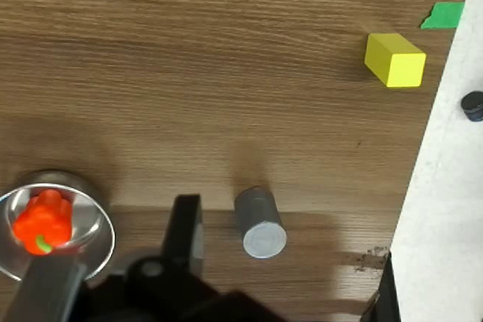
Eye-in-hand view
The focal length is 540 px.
**Poking the yellow block at pixel column 395, row 57 so it drifts away from the pepper at pixel column 43, row 223: left or right side, as the camera sees it?**
left

**If a scanner bar swept this photo starting at its right side, which would it pass over later, the pepper at pixel column 43, row 223 or the yellow block at pixel column 395, row 57?**
the pepper

**If the photo were rotated 90 degrees clockwise, which would be further left: the yellow block at pixel column 395, row 57 or the pepper at pixel column 43, row 223?**
the pepper

